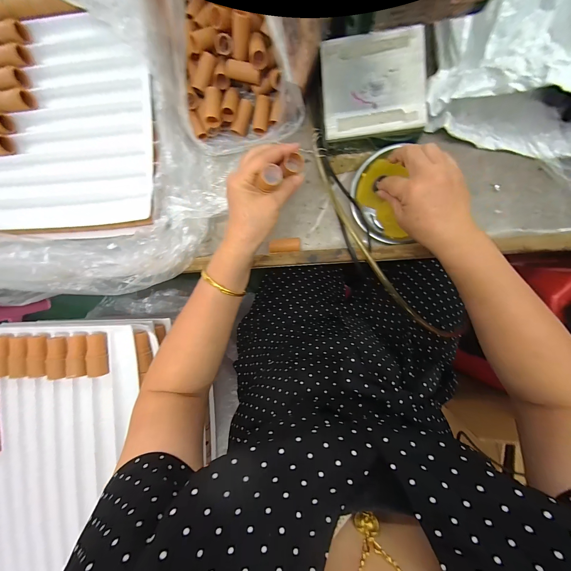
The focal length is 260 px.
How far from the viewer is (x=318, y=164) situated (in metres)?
0.365

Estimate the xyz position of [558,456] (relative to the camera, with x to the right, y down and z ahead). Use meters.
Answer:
(0.245, 0.153, 0.231)

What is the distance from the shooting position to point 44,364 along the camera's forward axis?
36.8 centimetres

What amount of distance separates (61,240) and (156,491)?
0.399 m

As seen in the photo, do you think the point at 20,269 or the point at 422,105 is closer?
the point at 422,105

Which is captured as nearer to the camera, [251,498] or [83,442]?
[251,498]

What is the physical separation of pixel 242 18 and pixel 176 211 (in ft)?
0.831

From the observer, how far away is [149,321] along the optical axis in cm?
40.8

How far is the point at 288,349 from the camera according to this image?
1.247ft

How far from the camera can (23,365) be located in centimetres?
36.8

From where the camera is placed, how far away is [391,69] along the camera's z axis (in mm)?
310

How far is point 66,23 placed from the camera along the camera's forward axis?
0.357 meters

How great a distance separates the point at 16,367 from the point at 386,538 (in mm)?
496

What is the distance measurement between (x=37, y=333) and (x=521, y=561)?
1.832 feet

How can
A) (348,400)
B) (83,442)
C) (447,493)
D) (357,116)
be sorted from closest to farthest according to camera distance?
(447,493) < (348,400) < (357,116) < (83,442)

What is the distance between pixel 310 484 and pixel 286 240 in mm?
285

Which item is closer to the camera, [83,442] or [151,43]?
[151,43]

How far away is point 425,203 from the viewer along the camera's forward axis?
0.899ft

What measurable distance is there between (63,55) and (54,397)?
0.503m

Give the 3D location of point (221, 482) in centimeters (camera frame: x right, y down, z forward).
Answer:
(-4.1, 12.4, 16.3)

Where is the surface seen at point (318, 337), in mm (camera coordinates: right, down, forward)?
(49, 78, 386)

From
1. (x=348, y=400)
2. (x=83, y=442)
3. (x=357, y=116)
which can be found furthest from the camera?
(x=83, y=442)

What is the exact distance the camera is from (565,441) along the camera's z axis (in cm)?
23.2
